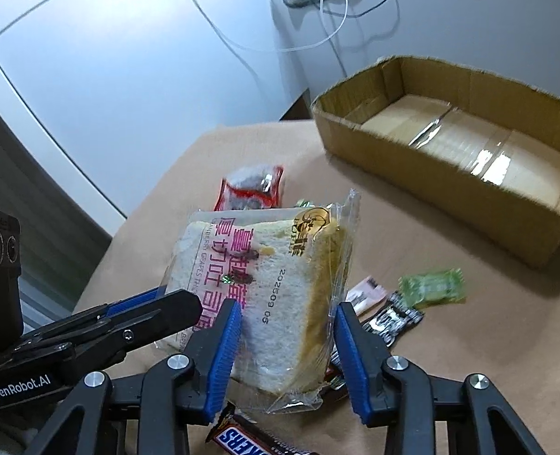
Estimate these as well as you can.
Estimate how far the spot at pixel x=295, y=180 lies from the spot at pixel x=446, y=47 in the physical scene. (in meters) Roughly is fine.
Around 0.54 meters, point to point.
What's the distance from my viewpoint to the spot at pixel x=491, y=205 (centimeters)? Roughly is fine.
Somewhere near 15 centimeters.
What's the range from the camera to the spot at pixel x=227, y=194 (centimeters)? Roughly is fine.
Somewhere near 29 centimeters.
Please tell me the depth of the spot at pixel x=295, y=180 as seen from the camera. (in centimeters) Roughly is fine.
About 31 centimeters.
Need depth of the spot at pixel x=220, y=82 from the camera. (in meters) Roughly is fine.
Its depth is about 0.53 meters.
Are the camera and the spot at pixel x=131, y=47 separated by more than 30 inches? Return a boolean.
False
